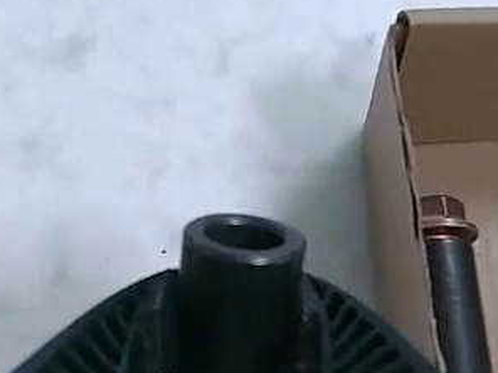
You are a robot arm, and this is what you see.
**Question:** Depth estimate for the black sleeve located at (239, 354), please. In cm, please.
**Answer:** 12.0 centimetres.

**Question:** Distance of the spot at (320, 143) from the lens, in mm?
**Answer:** 210 millimetres.

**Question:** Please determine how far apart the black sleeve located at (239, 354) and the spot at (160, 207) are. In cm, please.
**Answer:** 8.7 centimetres.

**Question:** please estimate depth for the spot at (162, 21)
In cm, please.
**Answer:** 22.7 centimetres.

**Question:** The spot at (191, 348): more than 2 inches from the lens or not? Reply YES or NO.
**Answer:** YES.

